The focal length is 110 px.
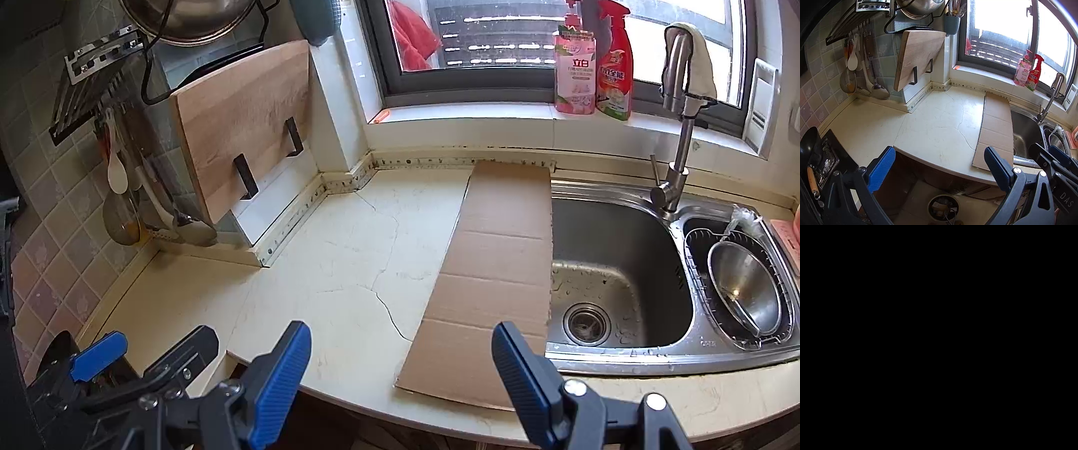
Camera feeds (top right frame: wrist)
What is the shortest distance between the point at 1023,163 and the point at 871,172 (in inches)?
18.97

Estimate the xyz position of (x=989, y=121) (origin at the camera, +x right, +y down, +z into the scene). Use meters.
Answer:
(0.236, 0.016, 0.464)

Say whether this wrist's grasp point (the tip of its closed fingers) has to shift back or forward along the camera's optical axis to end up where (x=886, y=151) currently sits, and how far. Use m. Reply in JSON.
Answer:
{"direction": "back", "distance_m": 0.036}

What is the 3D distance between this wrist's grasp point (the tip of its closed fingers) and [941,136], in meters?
0.286

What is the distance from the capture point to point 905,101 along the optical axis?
491 millimetres

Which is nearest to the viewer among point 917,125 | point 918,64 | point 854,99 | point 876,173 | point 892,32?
point 876,173

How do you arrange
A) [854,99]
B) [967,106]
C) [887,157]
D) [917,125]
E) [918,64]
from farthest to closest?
1. [854,99]
2. [967,106]
3. [917,125]
4. [918,64]
5. [887,157]

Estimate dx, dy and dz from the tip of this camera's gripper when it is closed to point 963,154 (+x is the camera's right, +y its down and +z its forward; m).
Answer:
(0.089, 0.098, 0.225)

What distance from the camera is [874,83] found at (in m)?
0.431

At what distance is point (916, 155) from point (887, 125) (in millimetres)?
209

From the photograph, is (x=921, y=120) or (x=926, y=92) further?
(x=926, y=92)

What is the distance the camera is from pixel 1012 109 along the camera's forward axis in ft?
1.856

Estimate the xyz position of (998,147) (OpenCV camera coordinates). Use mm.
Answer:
(234, 118, 361)

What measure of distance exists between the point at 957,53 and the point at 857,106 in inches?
31.68

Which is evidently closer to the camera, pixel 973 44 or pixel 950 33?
pixel 950 33

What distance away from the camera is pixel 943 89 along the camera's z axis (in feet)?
2.150

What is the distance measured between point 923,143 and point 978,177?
0.755ft

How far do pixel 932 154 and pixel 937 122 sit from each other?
0.156 m

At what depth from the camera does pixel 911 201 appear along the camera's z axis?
2.483ft

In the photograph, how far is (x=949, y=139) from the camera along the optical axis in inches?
15.97

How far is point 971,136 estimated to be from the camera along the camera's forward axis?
1.358 feet

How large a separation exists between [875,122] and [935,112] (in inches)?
12.02

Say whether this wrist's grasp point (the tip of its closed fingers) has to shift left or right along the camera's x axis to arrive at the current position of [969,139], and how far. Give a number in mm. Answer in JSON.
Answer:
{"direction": "right", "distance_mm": 123}

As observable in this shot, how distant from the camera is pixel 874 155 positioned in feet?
1.109

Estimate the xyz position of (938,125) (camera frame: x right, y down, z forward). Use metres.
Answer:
(-0.003, 0.036, 0.455)

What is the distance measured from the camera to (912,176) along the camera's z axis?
28.98 inches

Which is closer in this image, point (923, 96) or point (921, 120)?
point (921, 120)
